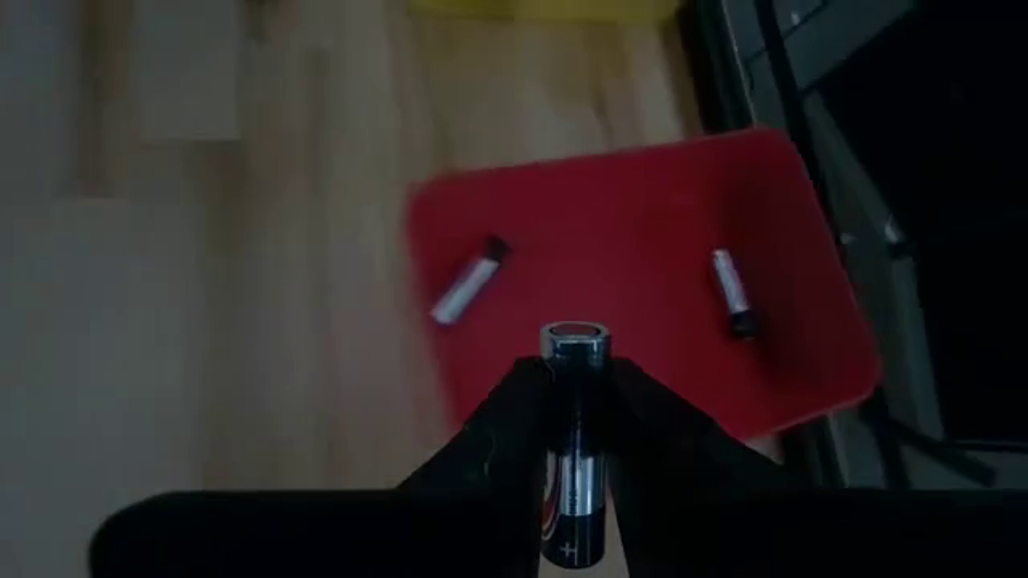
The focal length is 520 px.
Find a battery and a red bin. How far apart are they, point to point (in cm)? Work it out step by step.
Battery: at (574, 421), depth ≈ 9.4 cm
Red bin: at (644, 281), depth ≈ 27.5 cm
Difference in the image plane ≈ 6.3 cm
Depth difference = 27.5 - 9.4 = 18.1 cm
Distance = sqrt(difference in the image plane^2 + depth difference^2) = sqrt(6.3^2 + 18.1^2) = 19.2 cm
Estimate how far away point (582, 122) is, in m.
0.286
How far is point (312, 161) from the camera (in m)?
0.241
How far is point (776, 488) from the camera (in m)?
0.058
